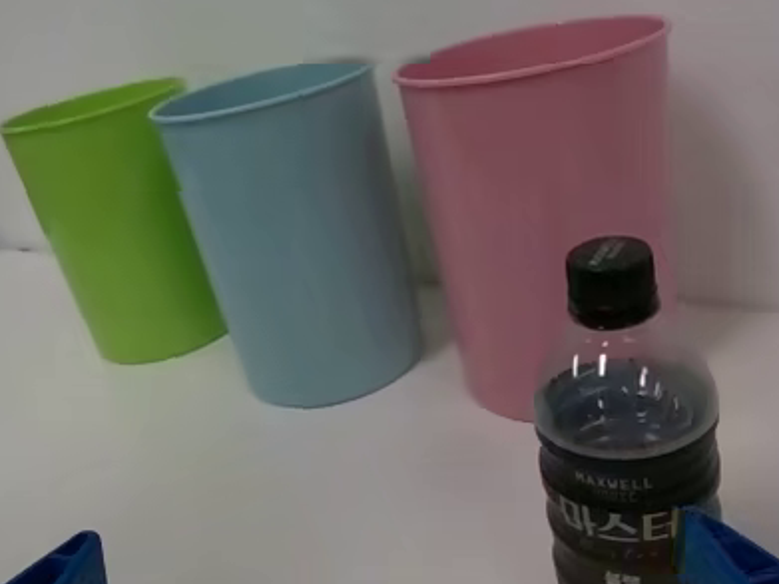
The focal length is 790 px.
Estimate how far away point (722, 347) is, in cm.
54.4
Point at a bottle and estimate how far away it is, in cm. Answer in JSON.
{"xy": [626, 463], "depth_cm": 27.2}
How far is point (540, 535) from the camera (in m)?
0.416
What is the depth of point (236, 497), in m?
0.502
